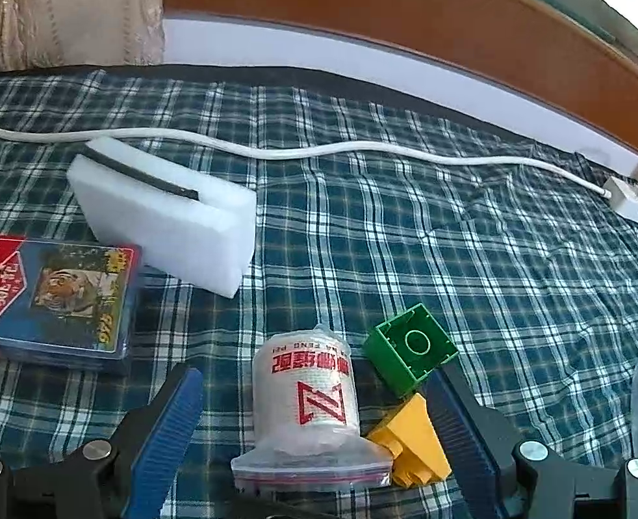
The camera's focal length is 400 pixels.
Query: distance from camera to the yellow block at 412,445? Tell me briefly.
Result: 12.9 cm, roughly.
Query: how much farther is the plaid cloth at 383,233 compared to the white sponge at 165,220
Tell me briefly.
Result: About 9.6 cm.
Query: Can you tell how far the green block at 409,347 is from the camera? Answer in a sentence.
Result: The camera is 17.0 cm from the green block at 409,347.
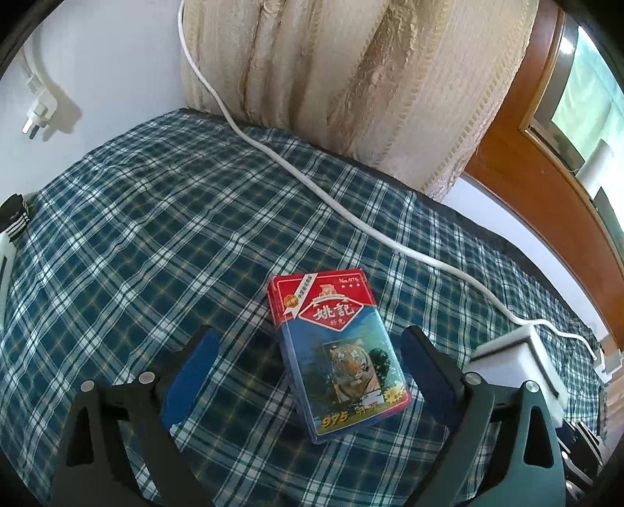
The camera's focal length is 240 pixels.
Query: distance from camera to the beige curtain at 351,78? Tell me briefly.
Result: 20.3 cm, roughly.
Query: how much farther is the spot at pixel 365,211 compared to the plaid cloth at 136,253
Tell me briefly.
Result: About 8.7 cm.
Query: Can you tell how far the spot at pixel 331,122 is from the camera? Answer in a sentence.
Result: The camera is 25.8 cm from the spot at pixel 331,122.
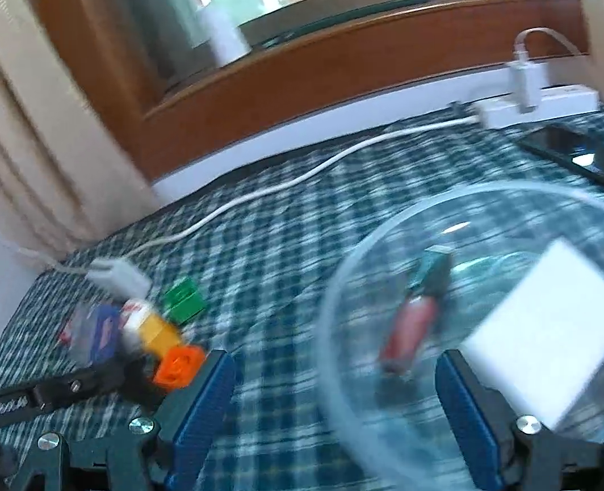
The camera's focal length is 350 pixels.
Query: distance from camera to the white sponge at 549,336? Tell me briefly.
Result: 12.4 cm, roughly.
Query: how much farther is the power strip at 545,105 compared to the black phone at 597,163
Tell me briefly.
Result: About 9.9 cm.
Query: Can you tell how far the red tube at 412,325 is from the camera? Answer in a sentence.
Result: The camera is 18.5 cm from the red tube at 412,325.
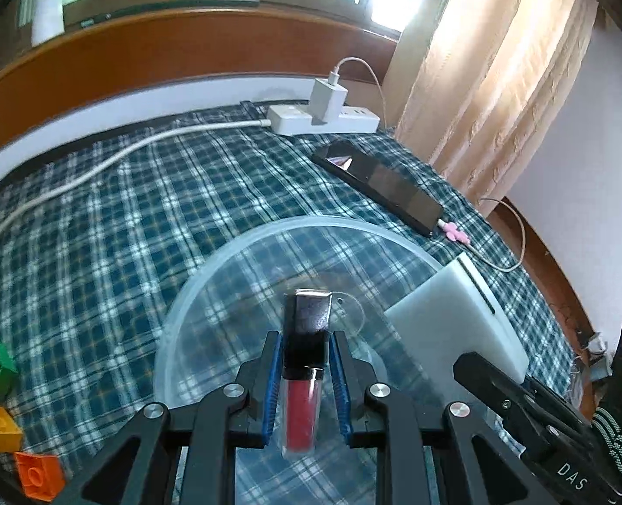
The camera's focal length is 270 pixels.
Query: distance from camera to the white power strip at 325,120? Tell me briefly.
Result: 32.3 cm, roughly.
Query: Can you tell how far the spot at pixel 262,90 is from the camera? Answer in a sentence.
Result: The camera is 37.5 cm from the spot at pixel 262,90.
